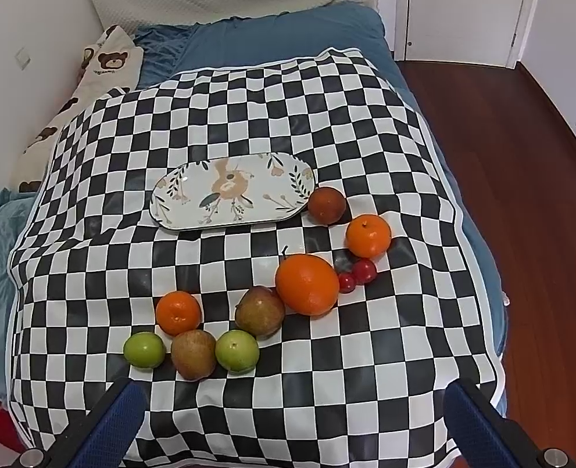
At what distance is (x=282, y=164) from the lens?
62.1cm

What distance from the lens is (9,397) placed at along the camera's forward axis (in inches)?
18.63

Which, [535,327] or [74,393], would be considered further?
[535,327]

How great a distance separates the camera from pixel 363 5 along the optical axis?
65.02 inches

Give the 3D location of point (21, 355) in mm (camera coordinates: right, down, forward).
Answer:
(-464, 192, 467)

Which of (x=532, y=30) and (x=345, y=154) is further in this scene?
(x=532, y=30)

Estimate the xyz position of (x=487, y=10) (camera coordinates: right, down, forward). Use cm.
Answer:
(123.5, -147.1, 168.5)

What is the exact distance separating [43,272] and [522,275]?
61.14 inches

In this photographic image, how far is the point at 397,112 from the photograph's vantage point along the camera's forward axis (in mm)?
646

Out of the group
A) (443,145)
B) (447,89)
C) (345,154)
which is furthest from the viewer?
(447,89)

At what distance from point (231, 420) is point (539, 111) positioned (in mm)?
2396

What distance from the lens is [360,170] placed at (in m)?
0.58

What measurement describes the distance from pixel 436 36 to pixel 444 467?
2.35 m

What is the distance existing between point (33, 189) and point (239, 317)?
1.13 meters

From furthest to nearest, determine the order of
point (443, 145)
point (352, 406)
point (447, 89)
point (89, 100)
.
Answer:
point (447, 89)
point (443, 145)
point (89, 100)
point (352, 406)

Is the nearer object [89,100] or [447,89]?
[89,100]

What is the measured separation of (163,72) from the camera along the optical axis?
59.22 inches

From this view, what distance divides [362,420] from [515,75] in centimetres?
262.6

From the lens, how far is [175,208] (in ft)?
1.94

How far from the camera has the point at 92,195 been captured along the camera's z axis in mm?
592

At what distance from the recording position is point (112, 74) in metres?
1.45

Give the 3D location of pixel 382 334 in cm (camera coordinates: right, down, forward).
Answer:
(11.8, 12.4, 42.5)

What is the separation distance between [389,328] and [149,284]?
1.134ft
